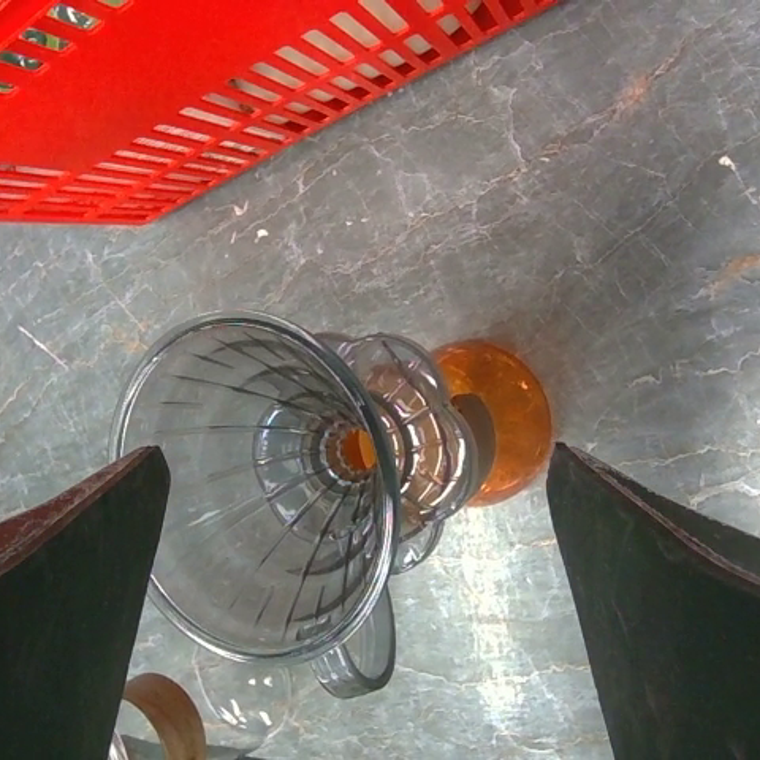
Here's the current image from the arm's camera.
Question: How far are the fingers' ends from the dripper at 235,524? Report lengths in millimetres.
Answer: 110 mm

